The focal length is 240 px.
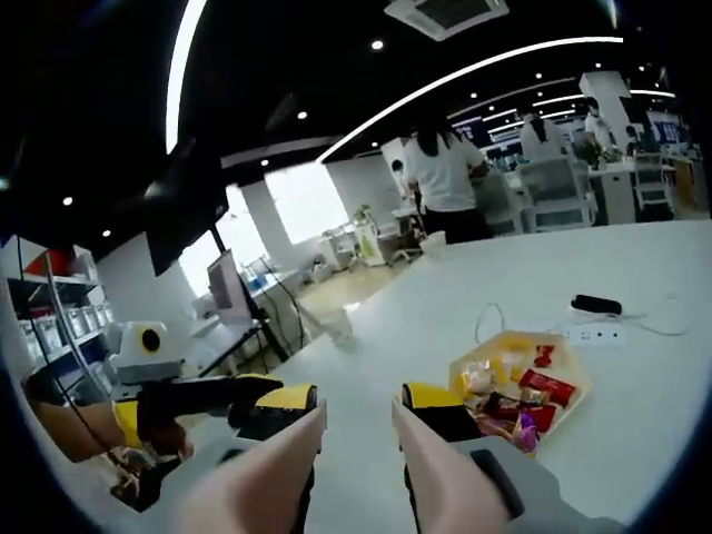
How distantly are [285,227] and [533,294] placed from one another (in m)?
4.82

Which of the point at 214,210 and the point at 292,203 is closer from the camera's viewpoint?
the point at 214,210

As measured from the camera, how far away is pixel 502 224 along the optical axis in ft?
4.90

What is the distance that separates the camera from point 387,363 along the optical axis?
446 mm

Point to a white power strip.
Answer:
(593,332)

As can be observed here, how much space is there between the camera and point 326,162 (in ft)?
16.95

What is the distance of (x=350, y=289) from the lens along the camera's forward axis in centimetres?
341.9

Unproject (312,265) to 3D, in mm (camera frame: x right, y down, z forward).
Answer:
(-1019, -219, 4959)

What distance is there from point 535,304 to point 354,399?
0.41m

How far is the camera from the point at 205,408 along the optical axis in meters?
0.17

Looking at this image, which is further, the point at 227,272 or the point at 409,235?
the point at 409,235

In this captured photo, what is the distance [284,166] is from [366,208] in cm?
238.0

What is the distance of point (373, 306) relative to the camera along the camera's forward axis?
29.17 inches

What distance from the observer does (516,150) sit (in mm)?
4222

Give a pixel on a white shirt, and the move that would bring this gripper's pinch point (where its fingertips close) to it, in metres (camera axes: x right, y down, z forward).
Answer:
[443,178], offset (0.479, -0.627, 1.117)

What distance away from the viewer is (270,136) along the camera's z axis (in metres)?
3.37

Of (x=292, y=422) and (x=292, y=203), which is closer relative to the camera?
(x=292, y=422)

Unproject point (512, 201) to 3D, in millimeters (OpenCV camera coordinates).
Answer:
(1083, -524, 1366)

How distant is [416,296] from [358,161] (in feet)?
18.86
